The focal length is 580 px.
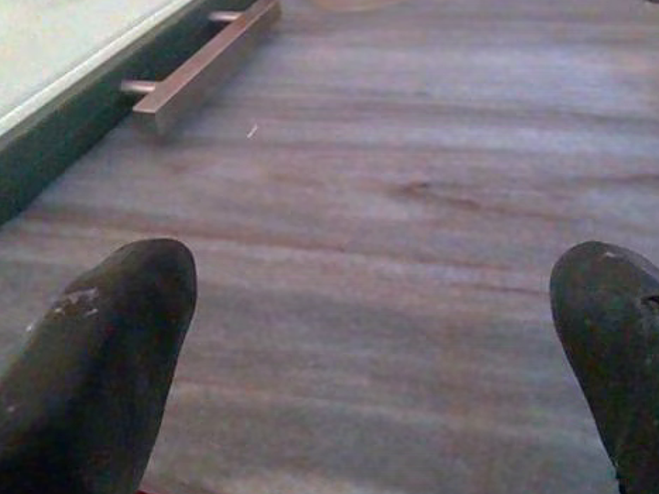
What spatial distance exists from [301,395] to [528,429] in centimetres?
5.4

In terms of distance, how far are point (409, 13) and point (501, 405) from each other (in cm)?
26.8

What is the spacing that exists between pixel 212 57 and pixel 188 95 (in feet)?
0.093

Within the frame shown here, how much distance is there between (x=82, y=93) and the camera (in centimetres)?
22.6

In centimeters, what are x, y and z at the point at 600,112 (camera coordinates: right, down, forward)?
(11.7, -5.8, 24.3)

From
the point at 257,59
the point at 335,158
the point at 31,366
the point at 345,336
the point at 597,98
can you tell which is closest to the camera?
the point at 31,366

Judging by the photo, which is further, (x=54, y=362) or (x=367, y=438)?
(x=367, y=438)

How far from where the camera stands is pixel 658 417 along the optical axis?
0.222 ft

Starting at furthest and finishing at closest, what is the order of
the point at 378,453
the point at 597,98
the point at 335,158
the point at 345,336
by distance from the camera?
the point at 597,98, the point at 335,158, the point at 345,336, the point at 378,453

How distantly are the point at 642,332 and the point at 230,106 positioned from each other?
8.48 inches

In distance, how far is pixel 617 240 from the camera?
181 mm

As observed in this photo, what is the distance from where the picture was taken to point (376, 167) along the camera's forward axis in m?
0.216

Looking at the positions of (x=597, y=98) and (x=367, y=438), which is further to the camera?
(x=597, y=98)

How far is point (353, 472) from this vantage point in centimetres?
12.7

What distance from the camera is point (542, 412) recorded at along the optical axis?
136mm

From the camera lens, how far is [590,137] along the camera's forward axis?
22.7 cm

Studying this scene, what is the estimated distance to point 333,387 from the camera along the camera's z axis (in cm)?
14.4

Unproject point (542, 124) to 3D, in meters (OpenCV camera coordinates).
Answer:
(0.089, -0.051, 0.236)

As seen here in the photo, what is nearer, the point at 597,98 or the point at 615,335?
the point at 615,335

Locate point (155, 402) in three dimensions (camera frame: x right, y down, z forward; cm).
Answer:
(-2.5, 2.3, 8.4)

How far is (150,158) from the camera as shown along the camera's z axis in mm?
225

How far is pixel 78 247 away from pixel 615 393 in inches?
6.44
